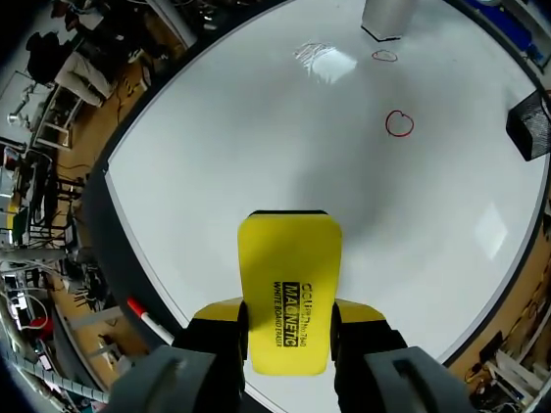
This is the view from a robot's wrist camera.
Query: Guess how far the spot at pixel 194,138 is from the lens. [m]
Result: I'd say 0.243 m.
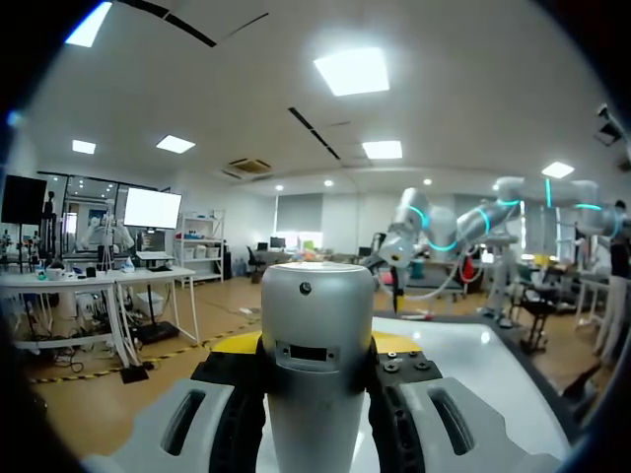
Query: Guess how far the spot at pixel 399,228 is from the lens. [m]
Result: I'd say 0.553 m.
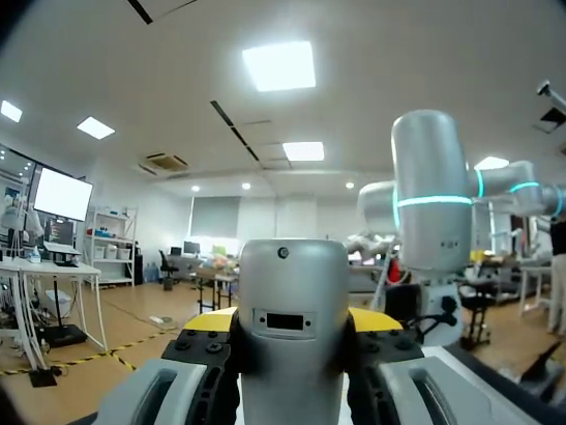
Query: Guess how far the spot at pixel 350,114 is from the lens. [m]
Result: I'd say 2.404 m.
